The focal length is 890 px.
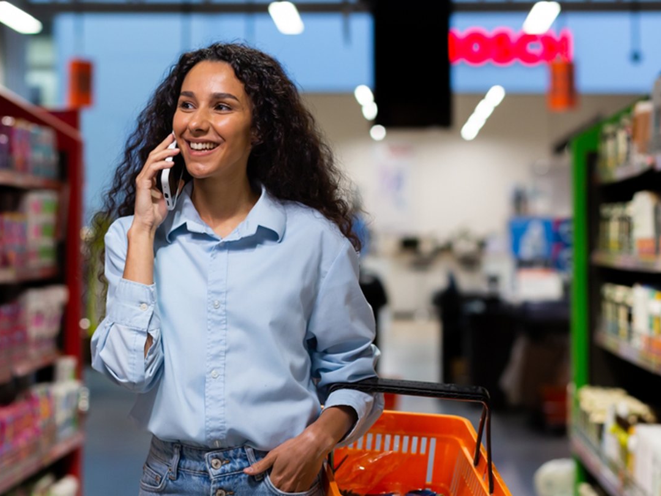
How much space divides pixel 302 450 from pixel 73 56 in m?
11.1

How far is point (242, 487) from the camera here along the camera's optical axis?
69.2 inches

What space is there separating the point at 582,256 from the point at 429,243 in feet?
39.0

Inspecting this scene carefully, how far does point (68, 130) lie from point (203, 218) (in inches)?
144

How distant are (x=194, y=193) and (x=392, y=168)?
1467 centimetres

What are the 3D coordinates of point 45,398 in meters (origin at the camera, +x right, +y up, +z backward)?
(-1.51, -0.80, -4.68)

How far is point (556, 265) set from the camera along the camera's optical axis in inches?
471

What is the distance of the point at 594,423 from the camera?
4.23 metres

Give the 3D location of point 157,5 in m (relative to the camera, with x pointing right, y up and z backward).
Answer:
(-2.17, 3.03, -11.08)

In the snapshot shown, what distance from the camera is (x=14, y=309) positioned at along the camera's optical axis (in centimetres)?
442

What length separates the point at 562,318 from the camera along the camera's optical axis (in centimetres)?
795

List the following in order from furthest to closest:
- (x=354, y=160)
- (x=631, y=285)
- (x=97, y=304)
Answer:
(x=354, y=160) > (x=631, y=285) > (x=97, y=304)

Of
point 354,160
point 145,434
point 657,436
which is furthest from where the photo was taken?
point 354,160

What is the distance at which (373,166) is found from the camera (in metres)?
16.5

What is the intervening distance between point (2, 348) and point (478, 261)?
508 inches

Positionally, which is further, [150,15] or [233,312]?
[150,15]

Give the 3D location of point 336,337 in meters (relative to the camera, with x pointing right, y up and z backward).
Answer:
(0.01, -0.19, -1.86)

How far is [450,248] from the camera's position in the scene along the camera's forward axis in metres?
16.4

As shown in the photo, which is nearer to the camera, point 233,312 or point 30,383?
point 233,312

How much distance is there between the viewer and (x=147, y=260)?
1771 mm

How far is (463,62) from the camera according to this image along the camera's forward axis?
35.2 feet

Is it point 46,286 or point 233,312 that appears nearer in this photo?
point 233,312

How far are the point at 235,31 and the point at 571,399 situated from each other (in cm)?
861
